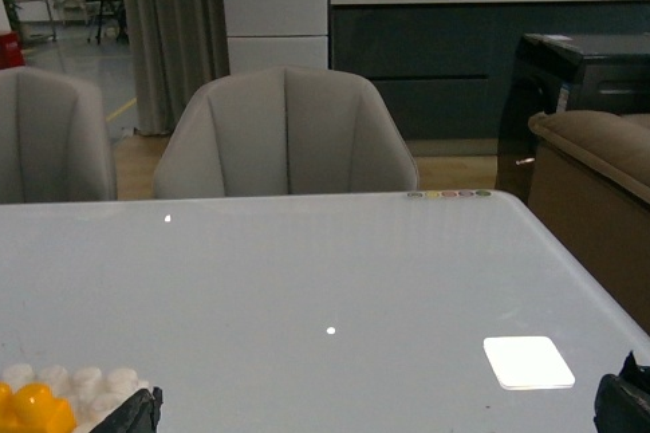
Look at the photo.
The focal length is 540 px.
Give the straight-line distance between the yellow block and the tool tip. (Unit: centimeters)
36.9 cm from the fingertips.
